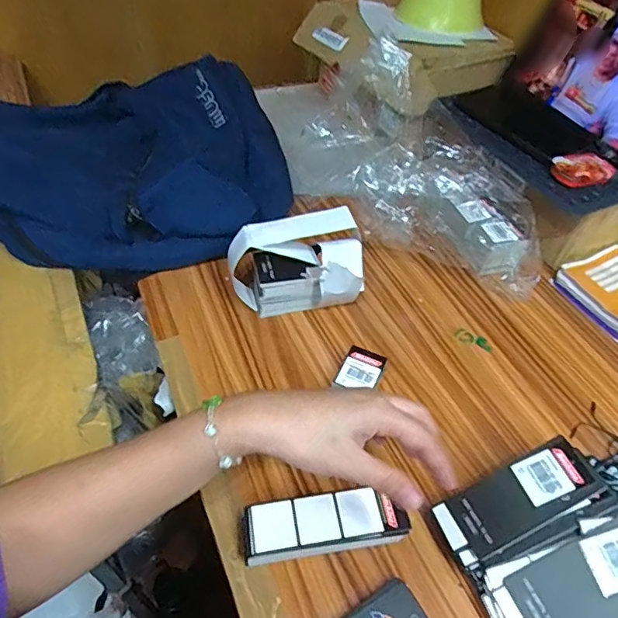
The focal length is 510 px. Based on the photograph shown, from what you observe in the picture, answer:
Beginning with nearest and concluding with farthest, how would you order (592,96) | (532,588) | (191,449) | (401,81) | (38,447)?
1. (191,449)
2. (532,588)
3. (38,447)
4. (401,81)
5. (592,96)

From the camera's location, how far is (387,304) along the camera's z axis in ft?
1.90

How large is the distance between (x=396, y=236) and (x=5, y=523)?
1.583ft

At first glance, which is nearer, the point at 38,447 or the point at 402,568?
the point at 402,568

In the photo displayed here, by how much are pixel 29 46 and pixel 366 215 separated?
0.81m

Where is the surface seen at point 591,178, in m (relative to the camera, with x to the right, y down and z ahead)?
(0.314, -0.144, 0.561)

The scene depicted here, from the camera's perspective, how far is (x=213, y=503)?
1.374 ft

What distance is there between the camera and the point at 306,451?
0.31 meters

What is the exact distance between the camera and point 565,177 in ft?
1.85

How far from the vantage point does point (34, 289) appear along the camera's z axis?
22.18 inches

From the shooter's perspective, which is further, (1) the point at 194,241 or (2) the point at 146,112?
(2) the point at 146,112

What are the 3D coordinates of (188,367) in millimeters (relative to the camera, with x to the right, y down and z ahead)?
(-122, 59, 510)

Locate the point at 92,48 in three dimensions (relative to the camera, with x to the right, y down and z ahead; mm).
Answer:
(-448, -538, 1044)

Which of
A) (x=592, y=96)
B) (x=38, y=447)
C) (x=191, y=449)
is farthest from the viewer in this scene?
(x=592, y=96)

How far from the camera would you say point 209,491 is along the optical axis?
42.2 centimetres

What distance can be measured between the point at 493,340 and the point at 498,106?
1.451ft

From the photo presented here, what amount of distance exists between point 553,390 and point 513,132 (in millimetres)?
455

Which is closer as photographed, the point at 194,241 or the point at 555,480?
the point at 555,480

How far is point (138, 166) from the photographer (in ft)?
2.06

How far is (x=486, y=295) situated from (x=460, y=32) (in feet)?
1.41

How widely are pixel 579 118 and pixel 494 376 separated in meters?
0.36

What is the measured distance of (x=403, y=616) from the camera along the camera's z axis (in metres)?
0.36

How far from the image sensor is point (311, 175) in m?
0.68
